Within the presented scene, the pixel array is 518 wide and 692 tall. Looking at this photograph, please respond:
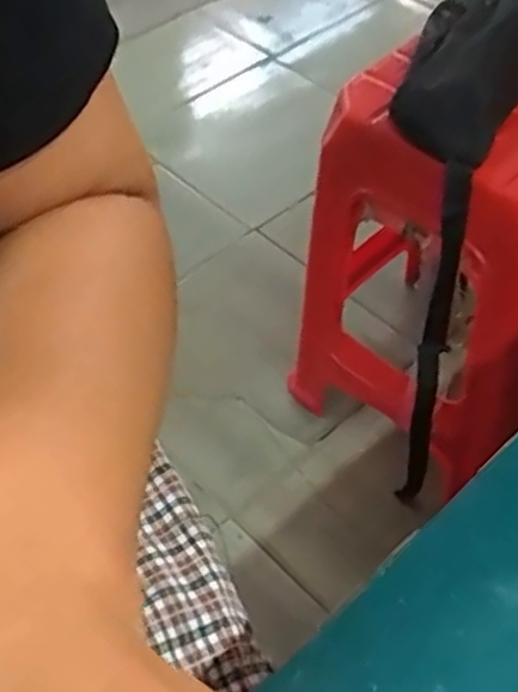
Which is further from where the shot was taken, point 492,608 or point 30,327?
point 30,327

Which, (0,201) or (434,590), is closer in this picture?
(434,590)

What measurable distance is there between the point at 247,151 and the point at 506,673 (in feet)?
5.325

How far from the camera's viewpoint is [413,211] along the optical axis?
2.464ft

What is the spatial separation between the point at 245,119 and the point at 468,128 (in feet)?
3.857

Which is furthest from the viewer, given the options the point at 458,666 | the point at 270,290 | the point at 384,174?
the point at 270,290

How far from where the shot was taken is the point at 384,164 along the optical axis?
2.464ft

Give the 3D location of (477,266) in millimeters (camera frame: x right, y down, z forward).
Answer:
(212, -76, 732)

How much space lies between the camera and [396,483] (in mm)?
1023

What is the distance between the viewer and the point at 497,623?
8.12 inches

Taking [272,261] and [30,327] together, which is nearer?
[30,327]

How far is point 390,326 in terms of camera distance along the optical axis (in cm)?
118.9

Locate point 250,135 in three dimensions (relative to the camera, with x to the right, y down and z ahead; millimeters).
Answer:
(-16, -459, 1718)

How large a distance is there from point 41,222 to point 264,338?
1030 mm

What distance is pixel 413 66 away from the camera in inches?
29.88

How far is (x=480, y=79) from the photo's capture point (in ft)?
1.936

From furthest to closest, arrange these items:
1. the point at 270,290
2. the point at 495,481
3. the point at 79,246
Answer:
the point at 270,290
the point at 79,246
the point at 495,481

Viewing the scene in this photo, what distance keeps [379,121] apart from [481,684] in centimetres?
62.6

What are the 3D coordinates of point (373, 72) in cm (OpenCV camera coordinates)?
(11.7, -27.5, 78.8)

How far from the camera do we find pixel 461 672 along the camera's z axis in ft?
0.649

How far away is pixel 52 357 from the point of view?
23.3 cm

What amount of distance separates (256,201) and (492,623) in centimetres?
155.6

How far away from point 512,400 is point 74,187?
2.205 feet
